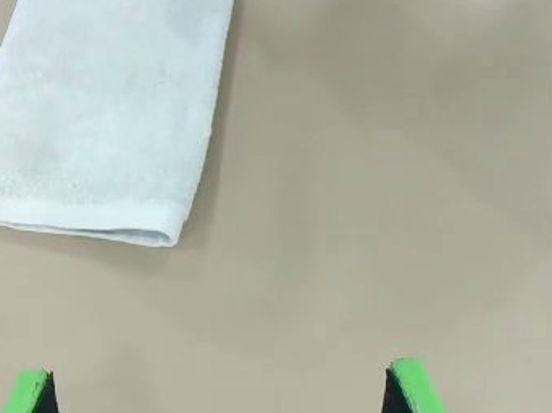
Quick one: depth of point x=312, y=281? Use centimeters.

Approximately 39.6 centimeters

camera to point x=218, y=299 distance pls
Use centimeters.

Approximately 38.8 centimeters

i need the depth for point x=246, y=266
Use centimeters.

Approximately 39.6 centimeters

Point x=312, y=281 to point x=507, y=91, how far? Use centimeters.

Approximately 23.1 centimeters

What distance is point x=105, y=129 from the camera at? Use centimeters.

Approximately 42.0 centimeters

Based on this photo, what's the distance between point x=218, y=299 and point x=296, y=13? Use centimeters.

Approximately 24.0 centimeters

